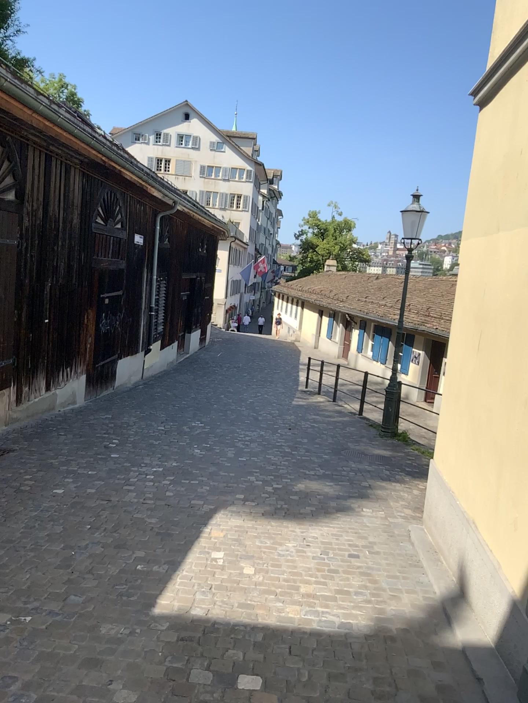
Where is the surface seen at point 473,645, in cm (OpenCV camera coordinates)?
(104, 148, 295)

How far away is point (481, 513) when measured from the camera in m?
3.38

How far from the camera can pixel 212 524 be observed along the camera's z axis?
4.55 m

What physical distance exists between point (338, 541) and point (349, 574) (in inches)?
22.0

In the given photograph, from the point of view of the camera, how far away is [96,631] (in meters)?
2.86

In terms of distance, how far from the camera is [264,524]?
461 cm

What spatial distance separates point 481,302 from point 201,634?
2.63 m

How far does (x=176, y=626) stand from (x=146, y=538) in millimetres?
1272

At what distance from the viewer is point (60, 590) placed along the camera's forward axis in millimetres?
3299

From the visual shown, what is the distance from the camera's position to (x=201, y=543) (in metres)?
4.16

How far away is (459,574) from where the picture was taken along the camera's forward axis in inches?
142

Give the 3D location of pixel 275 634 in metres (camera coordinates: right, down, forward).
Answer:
(0.05, 1.44, 2.97)

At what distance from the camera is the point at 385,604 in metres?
3.43

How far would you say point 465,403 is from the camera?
3977mm

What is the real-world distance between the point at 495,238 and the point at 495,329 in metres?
0.71

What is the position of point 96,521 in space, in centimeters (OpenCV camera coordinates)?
(-128, 130, 445)
